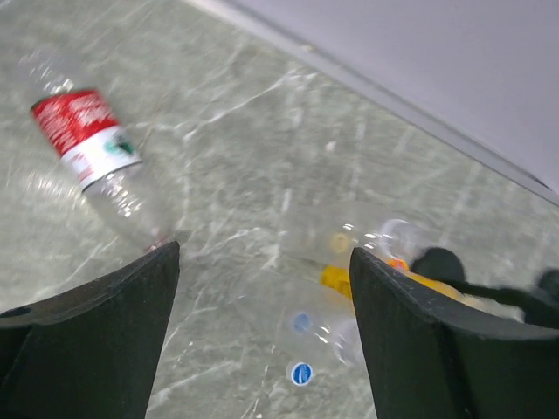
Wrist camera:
Can you measure the yellow-orange juice bottle at x=336, y=277 to the spot at x=526, y=169 (centimetres)?

Approx. 44.0 cm

Tell me the distance between the red-white label at x=87, y=140 and the spot at x=534, y=64. Measure in centimetres.

Approx. 46.8 cm

Camera-to-red-white label at x=87, y=140 range (centimetres)?

Approx. 30.7 cm

If I'm looking through this camera, how far away is the yellow-orange juice bottle at x=336, y=277 (centimetres)?

Approx. 43.3 cm

